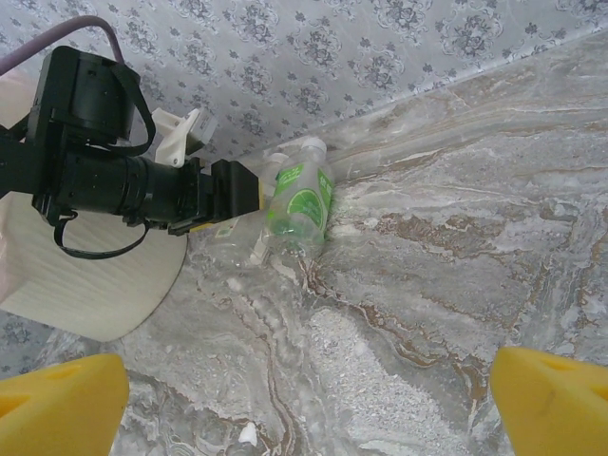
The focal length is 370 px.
length of the bottle seen at column 296, row 220 = 14.7 cm.
the bottle seen at column 296, row 220 - width = 6.4 cm.
distance from the green label seen at column 288, row 176 to the bottle seen at column 296, row 220 = 7.1 cm.
viewer distance to the green label seen at column 288, row 176 = 42.5 cm.
